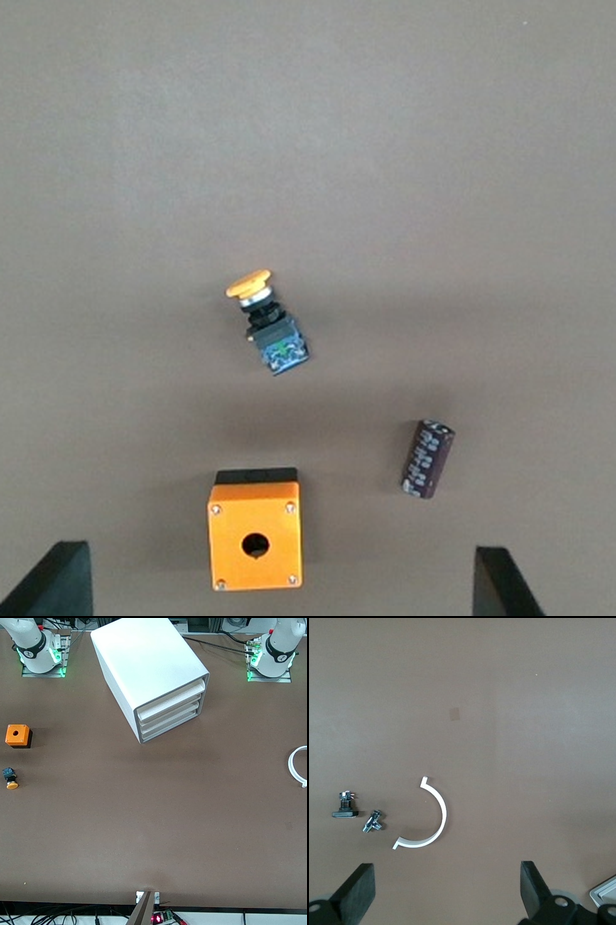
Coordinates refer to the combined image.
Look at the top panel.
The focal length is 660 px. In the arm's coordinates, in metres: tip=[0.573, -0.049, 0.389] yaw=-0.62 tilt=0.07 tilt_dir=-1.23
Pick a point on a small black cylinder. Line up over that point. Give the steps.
Small black cylinder: pixel (426, 459)
Going straight down, the gripper lands at: (288, 330)
Offset right in the picture: about 0.113 m
Offset up in the picture: about -0.113 m
Picture right, in the arm's axes = (cos(yaw), sin(yaw)) = (cos(-0.62), sin(-0.62)) = (0.814, -0.581)
Picture up, in the arm's axes = (-sin(yaw), cos(yaw)) = (0.581, 0.814)
Move = offset right * picture right + offset up * picture up = 0.113 * (0.814, -0.581) + (-0.113) * (0.581, 0.814) = (0.026, -0.158) m
Target = tip + move = (0.573, -0.049) + (0.026, -0.158) = (0.599, -0.207) m
Distance to move = sqrt(0.026^2 + (-0.158)^2) = 0.160 m
Lined up already (within 0.02 m)? 0.160 >= 0.02, so no
